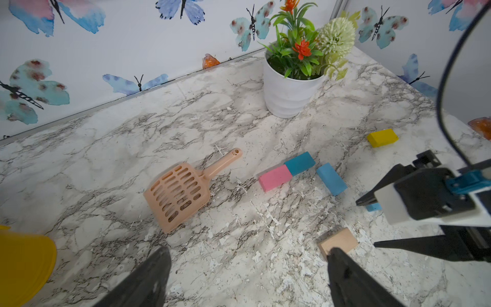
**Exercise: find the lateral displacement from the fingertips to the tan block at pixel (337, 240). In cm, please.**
right by 15.0 cm

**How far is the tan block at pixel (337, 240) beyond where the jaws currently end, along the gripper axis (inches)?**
5.4 in

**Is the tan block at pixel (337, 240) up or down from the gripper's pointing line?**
down

